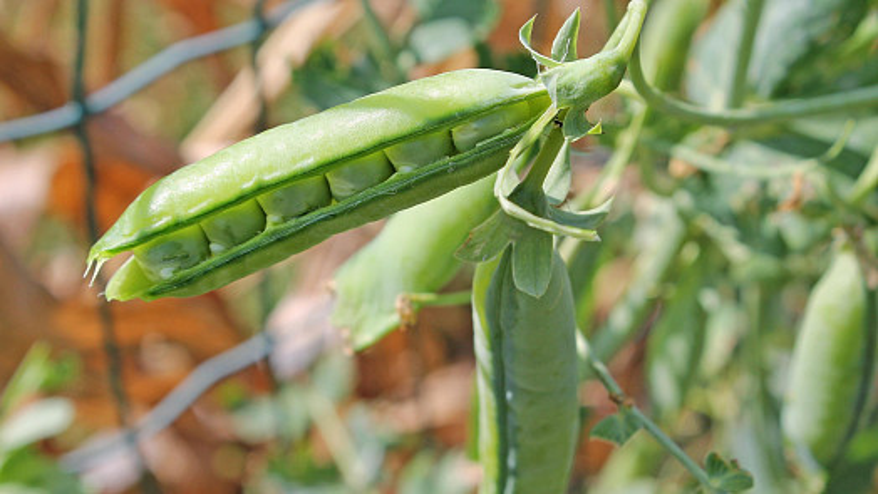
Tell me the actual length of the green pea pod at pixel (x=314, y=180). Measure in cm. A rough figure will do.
7
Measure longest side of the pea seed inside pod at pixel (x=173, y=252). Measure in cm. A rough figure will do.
1
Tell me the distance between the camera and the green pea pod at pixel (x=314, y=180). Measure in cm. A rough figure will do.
22
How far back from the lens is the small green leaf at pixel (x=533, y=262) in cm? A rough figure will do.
22
